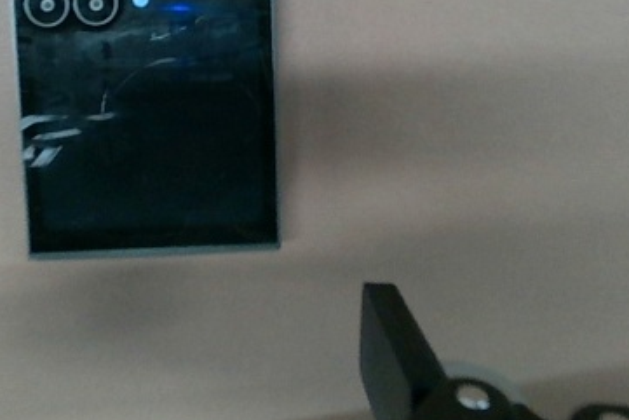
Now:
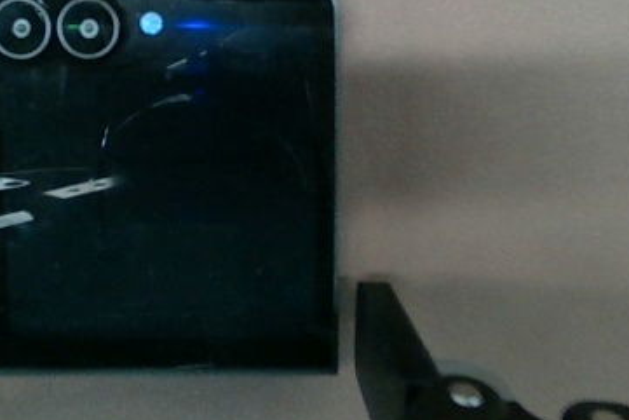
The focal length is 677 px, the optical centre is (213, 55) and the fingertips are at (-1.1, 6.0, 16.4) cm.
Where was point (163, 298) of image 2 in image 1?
[154, 202]
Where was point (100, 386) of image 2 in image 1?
[109, 273]
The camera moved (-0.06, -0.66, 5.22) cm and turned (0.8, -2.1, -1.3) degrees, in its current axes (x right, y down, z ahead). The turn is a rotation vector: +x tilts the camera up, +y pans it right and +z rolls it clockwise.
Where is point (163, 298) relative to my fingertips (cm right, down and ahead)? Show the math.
Same point in image 1: (154, 202)
Lens distortion: small
Without the rotation = (154, 202) rotated by (-0.8, 2.1, 1.3) degrees = (175, 210)
Parallax in y = 210 − 298 = -88 px
Pixels from centre = 210 − 55 = 155 px
Depth = (focal length × move down − pixels from centre × move ahead) ÷ parallax = (677 × (-0.66) − 155 × 5.22) ÷ (-88) = (-446.82 − 809.1) ÷ (-88) = -1255.92 ÷ (-88) = 14.3 cm
Right of the camera = (x − centre x) × depth ÷ focal length = (163 − 213) × 14.3 ÷ 677 = -1.1 cm
Down from the camera = (y − centre y) × depth ÷ focal length = (298 − 55) × 14.3 ÷ 677 = 5.1 cm
From the fingertips = (right, down, depth) − fingertips = (-1.1, 5.1, 14.3) − (-1.1, 6.0, 16.4) = (0.0, -0.9, -2.1) cm
If I closed now, would that point be between the fingertips? maybe
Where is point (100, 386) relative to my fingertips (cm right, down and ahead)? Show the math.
Same point in image 1: (109, 273)
Lens distortion: small
Without the rotation = (109, 273) rotated by (-0.8, 2.1, 1.3) degrees = (129, 280)
Parallax in y = 280 − 386 = -106 px
Pixels from centre = 280 − 55 = 225 px
Depth = (focal length × move down − pixels from centre × move ahead) ÷ parallax = (677 × (-0.66) − 225 × 5.22) ÷ (-106) = (-446.82 − 1174.5) ÷ (-106) = -1621.32 ÷ (-106) = 15.3 cm
Right of the camera = (x − centre x) × depth ÷ focal length = (100 − 213) × 15.3 ÷ 677 = -2.6 cm
Down from the camera = (y − centre y) × depth ÷ focal length = (386 − 55) × 15.3 ÷ 677 = 7.5 cm
From the fingertips = (right, down, depth) − fingertips = (-2.6, 7.5, 15.3) − (-1.1, 6.0, 16.4) = (-1.5, 1.5, -1.1) cm
If I closed now, would that point be between the fingertips? maybe
